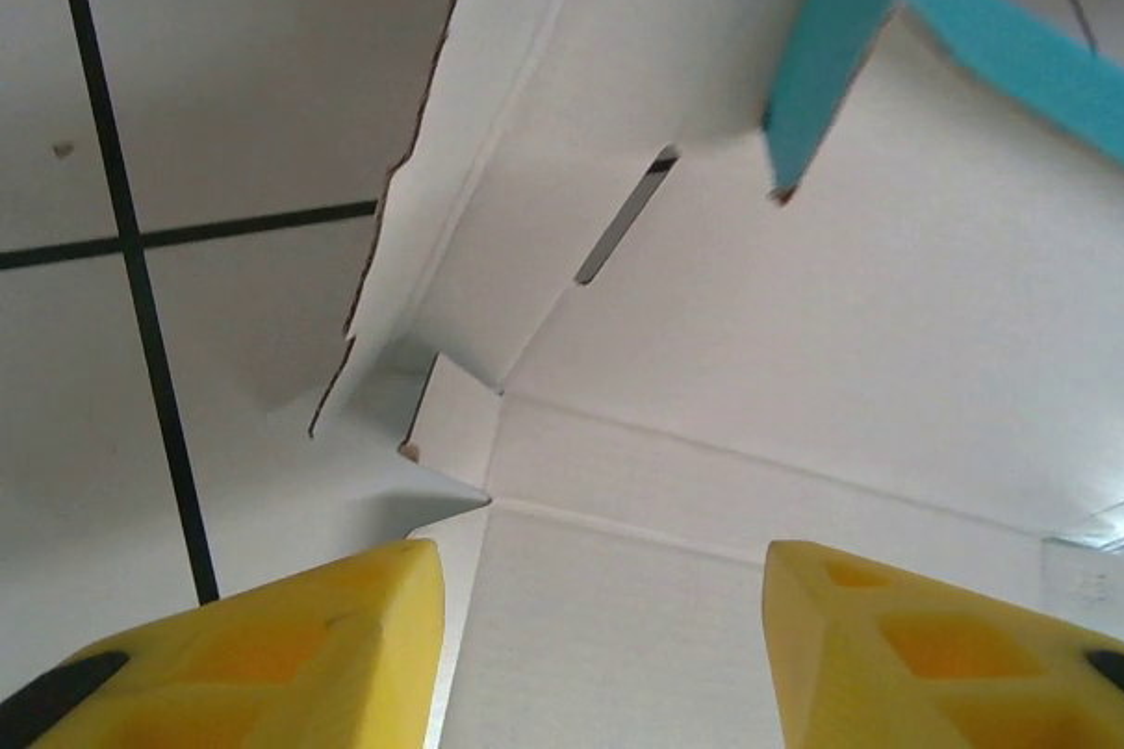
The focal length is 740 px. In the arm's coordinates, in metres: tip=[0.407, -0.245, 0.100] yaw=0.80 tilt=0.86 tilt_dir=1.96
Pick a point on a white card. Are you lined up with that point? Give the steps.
White card: at (740, 342)
Spot straight below the gripper: (438, 561)
Error right in the image ~ 0.058 m
Error up in the image ~ 0.048 m
Image right, in the arm's axes = (cos(yaw), sin(yaw)) = (cos(0.80), sin(0.80)) = (0.697, 0.717)
Image up, in the arm's axes = (-sin(yaw), cos(yaw)) = (-0.717, 0.697)
Move = error right * image right + error up * image up = 0.058 * (0.697, 0.717) + 0.048 * (-0.717, 0.697) = (0.006, 0.075) m
New position = tip + move = (0.407, -0.245) + (0.006, 0.075) = (0.413, -0.170) m
Length of the move = sqrt(0.006**2 + 0.075**2) = 0.075 m
Lined up (within 0.02 m)? 0.075 >= 0.02, so no
